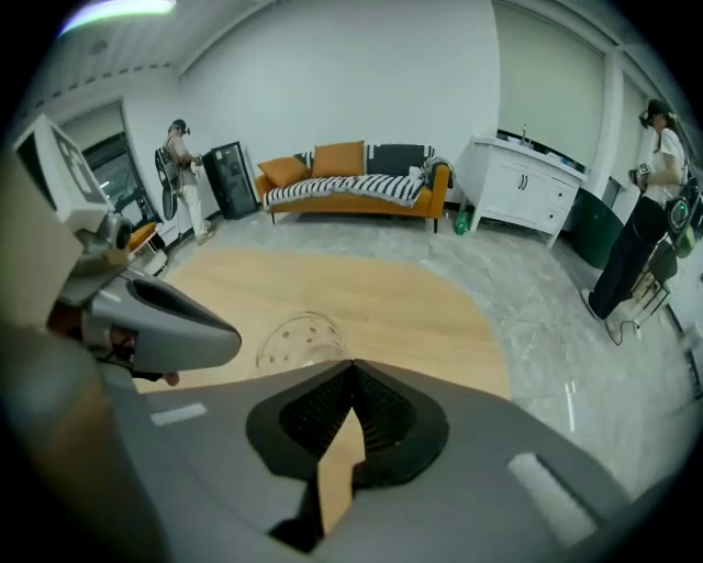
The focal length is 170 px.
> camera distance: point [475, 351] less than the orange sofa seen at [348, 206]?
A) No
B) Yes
B
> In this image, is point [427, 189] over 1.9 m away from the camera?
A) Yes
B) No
B
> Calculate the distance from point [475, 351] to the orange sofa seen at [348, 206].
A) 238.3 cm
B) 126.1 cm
B
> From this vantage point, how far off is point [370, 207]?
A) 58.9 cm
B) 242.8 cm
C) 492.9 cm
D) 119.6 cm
D
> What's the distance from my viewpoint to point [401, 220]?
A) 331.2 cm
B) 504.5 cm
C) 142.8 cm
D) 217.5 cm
C
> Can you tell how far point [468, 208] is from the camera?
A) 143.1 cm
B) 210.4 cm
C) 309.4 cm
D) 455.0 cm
A
